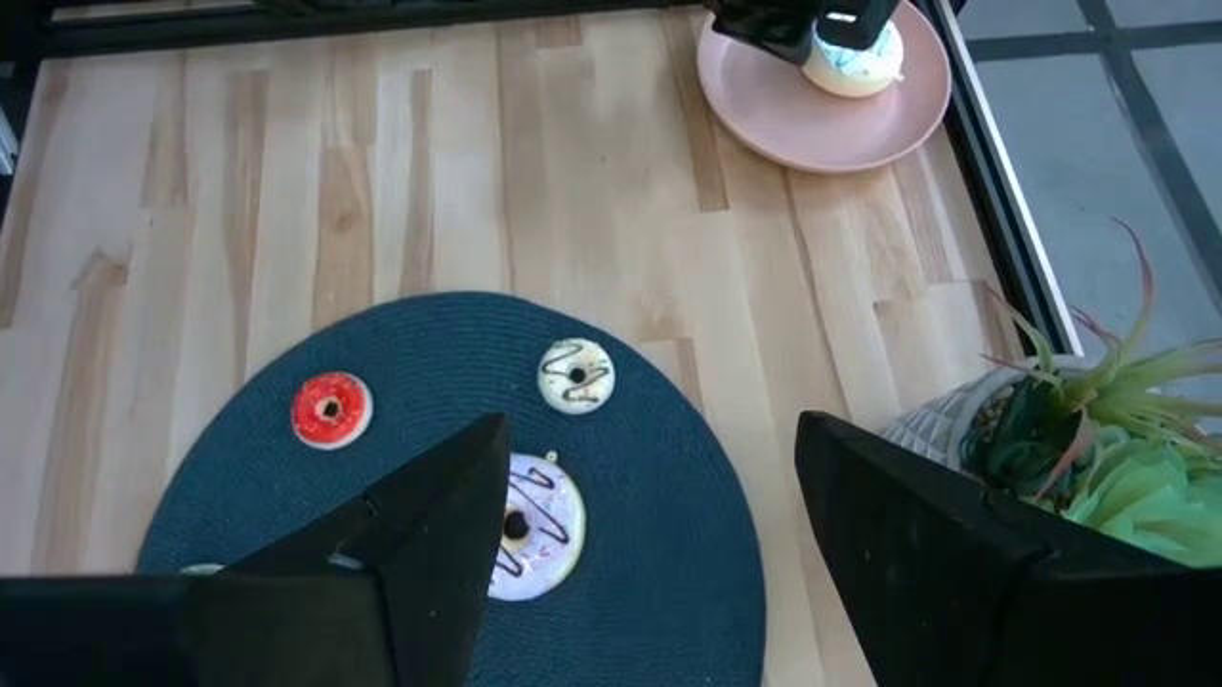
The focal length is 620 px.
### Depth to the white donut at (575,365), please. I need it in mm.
Approx. 405 mm.

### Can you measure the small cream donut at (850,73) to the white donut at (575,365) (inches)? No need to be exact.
Approx. 12 in.

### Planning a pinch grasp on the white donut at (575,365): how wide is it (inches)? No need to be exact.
Approx. 2 in.

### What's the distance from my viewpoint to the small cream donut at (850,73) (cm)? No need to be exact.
Approx. 46 cm.

